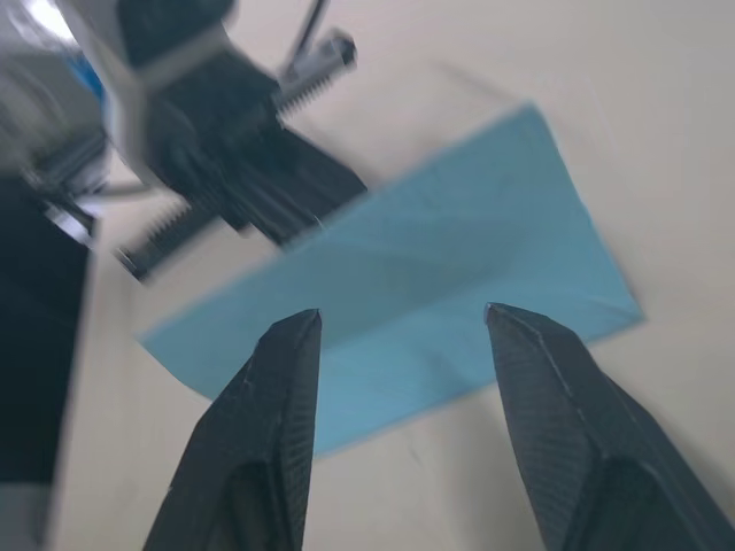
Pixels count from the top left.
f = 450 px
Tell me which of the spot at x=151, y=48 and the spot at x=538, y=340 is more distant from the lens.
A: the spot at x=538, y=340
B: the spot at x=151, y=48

B

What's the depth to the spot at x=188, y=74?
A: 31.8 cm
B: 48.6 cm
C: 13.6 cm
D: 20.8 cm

C

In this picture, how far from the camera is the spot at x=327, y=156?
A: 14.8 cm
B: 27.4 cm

A

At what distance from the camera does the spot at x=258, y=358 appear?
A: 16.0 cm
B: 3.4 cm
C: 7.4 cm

C

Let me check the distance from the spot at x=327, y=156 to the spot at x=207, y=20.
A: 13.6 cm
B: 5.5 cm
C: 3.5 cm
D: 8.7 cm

B

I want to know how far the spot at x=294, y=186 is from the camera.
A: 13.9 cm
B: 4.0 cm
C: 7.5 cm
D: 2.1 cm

A

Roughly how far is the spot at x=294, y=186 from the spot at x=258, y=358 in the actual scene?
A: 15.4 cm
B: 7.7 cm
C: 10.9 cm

B

